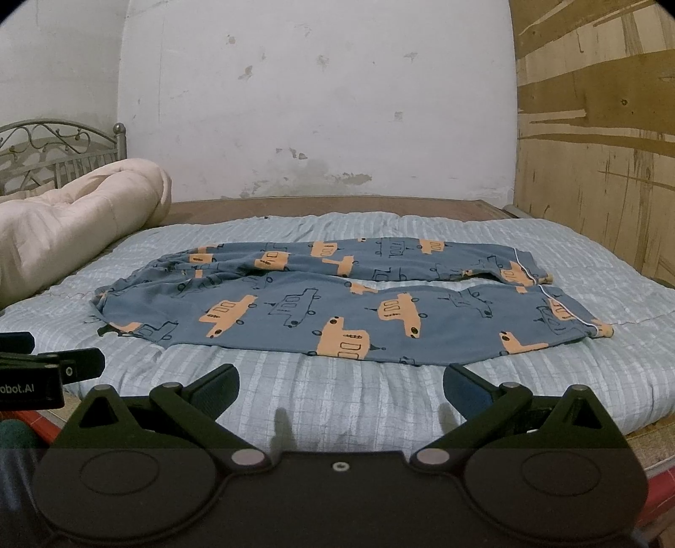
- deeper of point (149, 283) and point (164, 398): point (149, 283)
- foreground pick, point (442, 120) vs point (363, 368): point (363, 368)
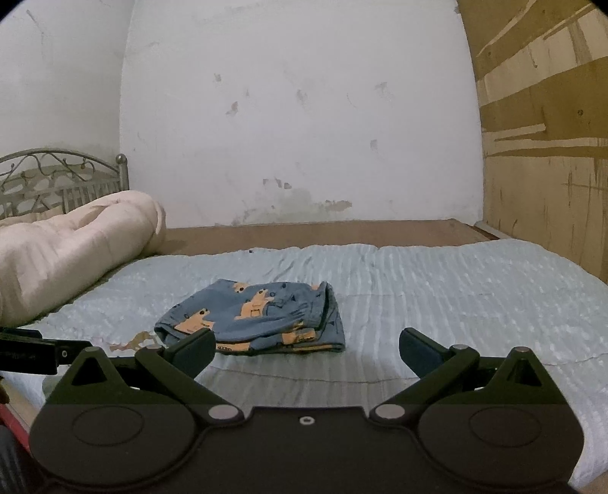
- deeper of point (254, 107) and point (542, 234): point (254, 107)
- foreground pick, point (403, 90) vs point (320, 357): point (320, 357)
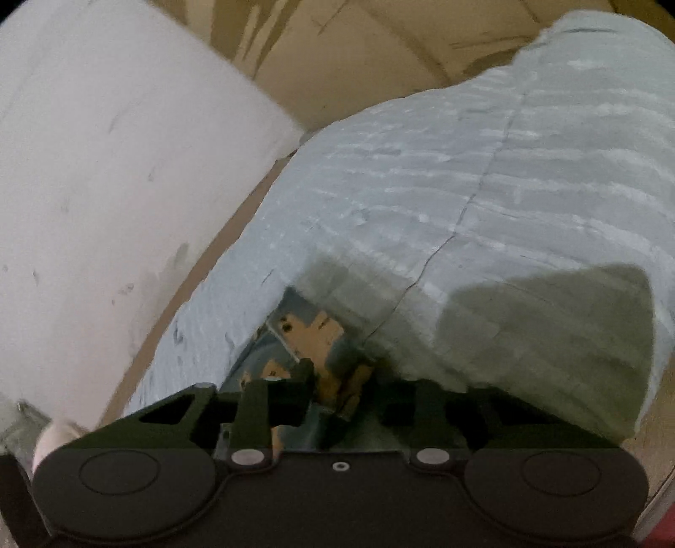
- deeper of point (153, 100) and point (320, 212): point (153, 100)
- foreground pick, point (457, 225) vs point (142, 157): point (457, 225)
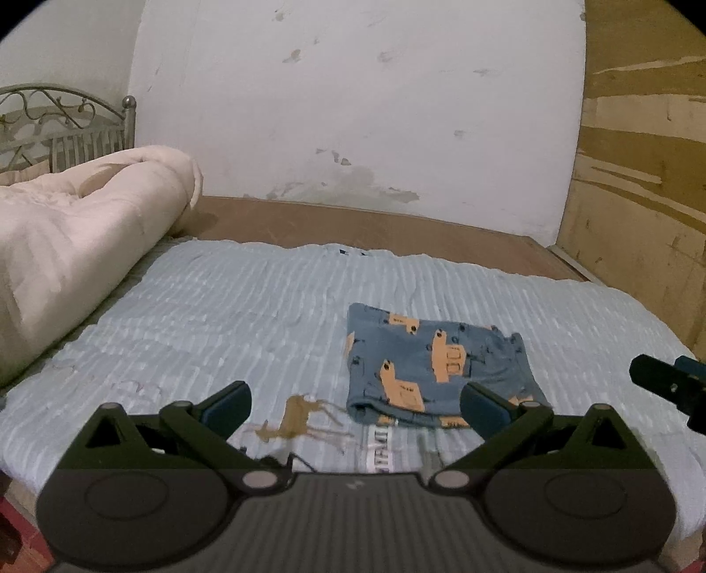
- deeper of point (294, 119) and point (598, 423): point (294, 119)
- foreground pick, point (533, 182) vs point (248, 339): point (248, 339)
